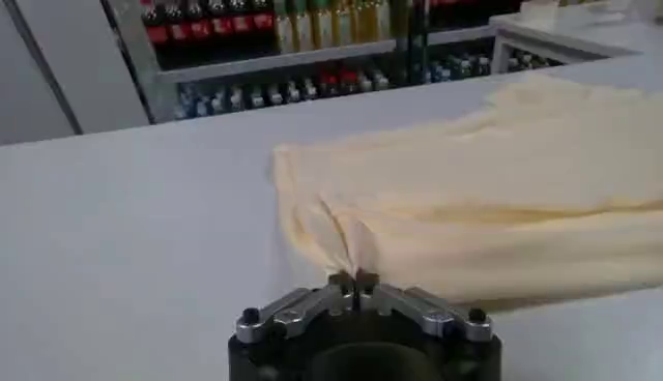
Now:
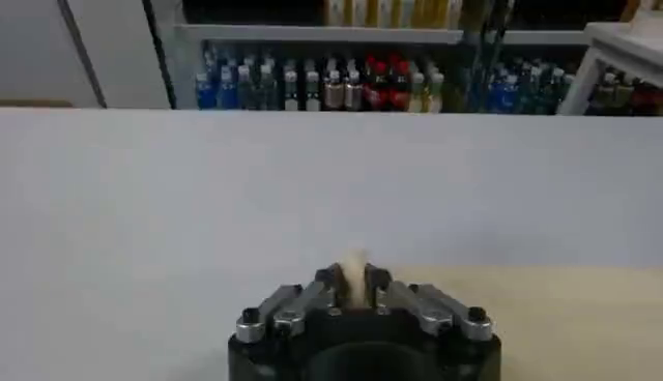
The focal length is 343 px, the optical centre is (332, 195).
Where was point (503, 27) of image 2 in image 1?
[425, 31]
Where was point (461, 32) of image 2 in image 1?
[393, 41]
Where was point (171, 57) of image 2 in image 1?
[152, 100]
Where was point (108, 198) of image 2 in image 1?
[133, 167]
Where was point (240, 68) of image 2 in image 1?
[213, 101]
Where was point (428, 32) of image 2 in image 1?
[366, 46]
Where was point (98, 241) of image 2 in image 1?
[133, 185]
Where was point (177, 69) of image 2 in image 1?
[159, 110]
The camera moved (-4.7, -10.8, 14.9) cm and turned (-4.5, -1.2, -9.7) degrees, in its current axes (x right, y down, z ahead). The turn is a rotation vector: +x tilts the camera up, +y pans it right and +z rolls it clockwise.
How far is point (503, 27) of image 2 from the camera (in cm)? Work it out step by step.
In image 1: (425, 31)
Lens distortion: small
Corrected for the turn = (425, 31) rotated by (4.5, 1.2, 9.7) degrees = (467, 15)
Parallax in x = 467 - 503 = -36 px
Pixels from centre = 467 - 332 = 135 px
Depth = (focal length * move right - pixels from centre * move ahead) / parallax = (343 * (-4.7) - 135 * 14.9) / (-36) = (-1612.1 - 2011.5) / (-36) = -3623.6 / (-36) = 100.7 cm
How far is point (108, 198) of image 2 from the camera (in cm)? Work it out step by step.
In image 1: (133, 167)
Lens distortion: small
Corrected for the turn = (133, 167) rotated by (4.5, 1.2, 9.7) degrees = (150, 108)
Parallax in y = 108 - 198 = -90 px
Pixels from centre = 108 - 195 = -87 px
Depth = (focal length * move down - pixels from centre * move ahead) / parallax = (343 * (-10.8) - (-87) * 14.9) / (-90) = (-3704.4 - (-1296.3)) / (-90) = -2408.1 / (-90) = 26.8 cm
